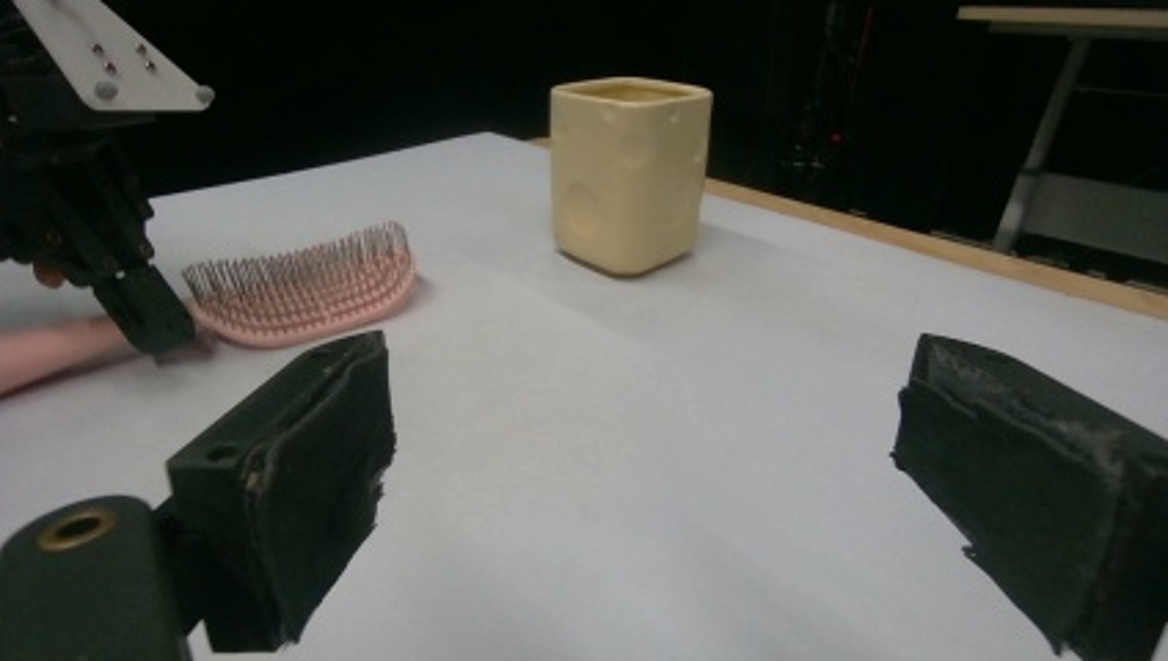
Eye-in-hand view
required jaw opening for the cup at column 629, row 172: 98 millimetres
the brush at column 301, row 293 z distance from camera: 339 millimetres
